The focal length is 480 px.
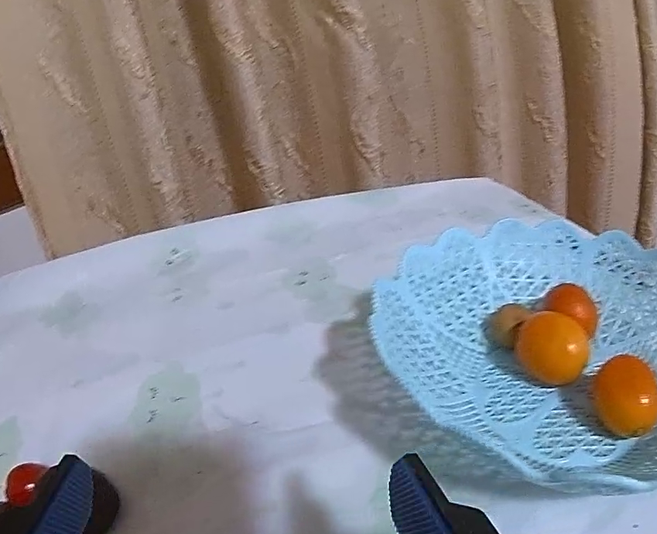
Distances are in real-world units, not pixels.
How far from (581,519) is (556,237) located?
0.191 metres

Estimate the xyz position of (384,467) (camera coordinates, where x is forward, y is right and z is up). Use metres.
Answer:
(0.211, 0.029, -0.093)

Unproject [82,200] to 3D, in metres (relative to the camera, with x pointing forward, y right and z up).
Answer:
(0.669, -0.376, 0.114)

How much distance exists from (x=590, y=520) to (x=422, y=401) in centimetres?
10.0

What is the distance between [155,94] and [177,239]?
0.758ft

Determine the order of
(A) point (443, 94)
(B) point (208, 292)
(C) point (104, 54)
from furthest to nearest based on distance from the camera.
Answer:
(A) point (443, 94) > (C) point (104, 54) > (B) point (208, 292)

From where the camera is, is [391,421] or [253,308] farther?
[253,308]

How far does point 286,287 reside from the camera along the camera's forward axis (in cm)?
38.0

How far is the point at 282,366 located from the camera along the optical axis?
29.0 centimetres

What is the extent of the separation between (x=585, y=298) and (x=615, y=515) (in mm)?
129

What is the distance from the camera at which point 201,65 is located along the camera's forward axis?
2.222 ft

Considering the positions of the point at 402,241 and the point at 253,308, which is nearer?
the point at 253,308

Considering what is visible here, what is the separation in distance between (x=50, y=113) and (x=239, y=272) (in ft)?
1.467

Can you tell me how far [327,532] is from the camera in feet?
0.591

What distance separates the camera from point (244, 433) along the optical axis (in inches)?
9.45

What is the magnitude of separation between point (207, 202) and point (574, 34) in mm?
754

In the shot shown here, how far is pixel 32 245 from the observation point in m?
0.719

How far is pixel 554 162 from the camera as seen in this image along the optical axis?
79.5 centimetres

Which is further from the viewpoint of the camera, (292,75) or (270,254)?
(292,75)

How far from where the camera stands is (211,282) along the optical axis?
0.406m

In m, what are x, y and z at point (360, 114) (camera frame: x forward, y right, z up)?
(0.668, 0.052, 0.221)

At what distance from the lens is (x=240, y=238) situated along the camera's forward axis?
473 mm

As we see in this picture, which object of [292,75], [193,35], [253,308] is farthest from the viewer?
[292,75]
